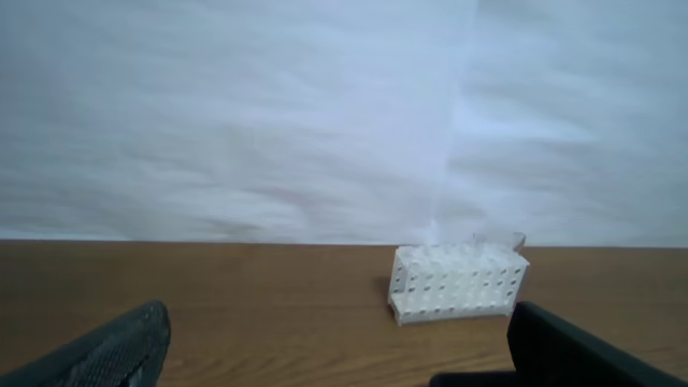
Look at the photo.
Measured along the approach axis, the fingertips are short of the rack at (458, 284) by 30 centimeters.
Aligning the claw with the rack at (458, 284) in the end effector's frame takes 16 centimeters right and 24 centimeters down.
